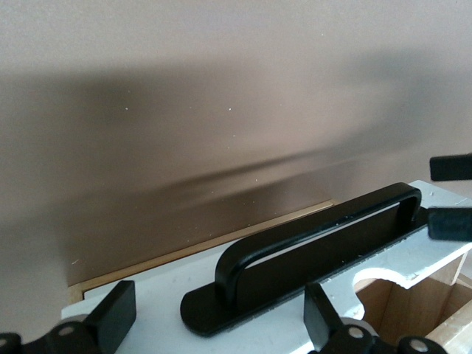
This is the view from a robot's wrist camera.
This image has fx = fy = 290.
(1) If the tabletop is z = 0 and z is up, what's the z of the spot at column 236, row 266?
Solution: 15.3 cm
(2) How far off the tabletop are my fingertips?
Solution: 14.3 cm
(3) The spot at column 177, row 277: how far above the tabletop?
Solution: 11.7 cm
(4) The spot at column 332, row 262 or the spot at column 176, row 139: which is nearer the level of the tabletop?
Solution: The spot at column 176, row 139
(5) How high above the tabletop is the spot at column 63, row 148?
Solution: 0.0 cm
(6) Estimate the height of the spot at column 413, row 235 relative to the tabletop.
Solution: 16.9 cm
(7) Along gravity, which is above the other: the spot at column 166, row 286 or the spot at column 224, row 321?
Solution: The spot at column 224, row 321
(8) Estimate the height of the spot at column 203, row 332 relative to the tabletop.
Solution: 16.3 cm
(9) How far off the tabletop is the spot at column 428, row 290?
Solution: 16.4 cm
